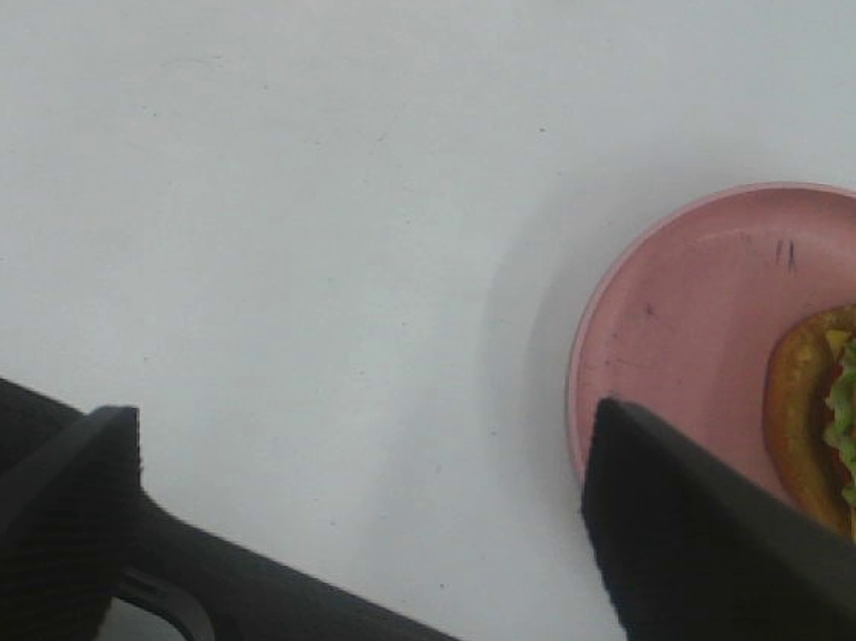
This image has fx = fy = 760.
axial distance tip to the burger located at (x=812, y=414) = 16.8 cm
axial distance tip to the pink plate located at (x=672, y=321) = 21.2 cm
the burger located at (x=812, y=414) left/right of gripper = Right
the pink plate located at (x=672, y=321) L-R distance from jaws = Right: 14.3 cm
